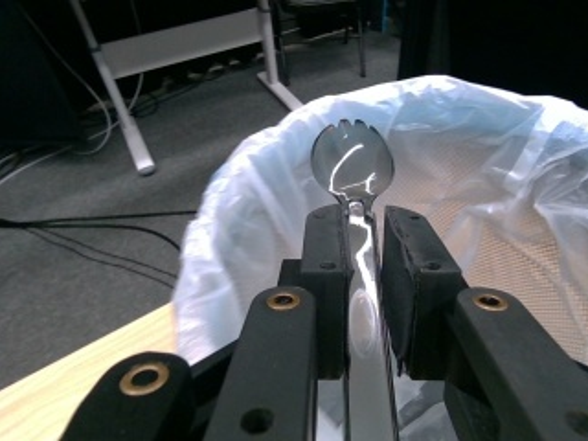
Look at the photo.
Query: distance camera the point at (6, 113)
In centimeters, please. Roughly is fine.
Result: 168 cm.
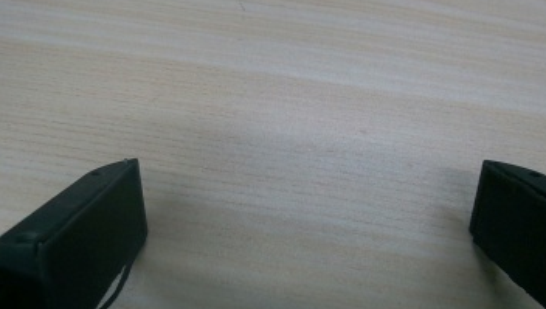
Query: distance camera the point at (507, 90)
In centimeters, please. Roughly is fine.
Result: 12 cm.
